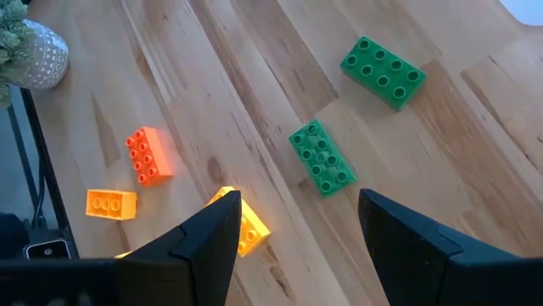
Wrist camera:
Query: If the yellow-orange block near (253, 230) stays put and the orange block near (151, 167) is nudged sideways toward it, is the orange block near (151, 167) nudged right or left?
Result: right
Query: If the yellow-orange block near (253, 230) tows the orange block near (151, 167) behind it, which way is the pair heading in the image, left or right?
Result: right
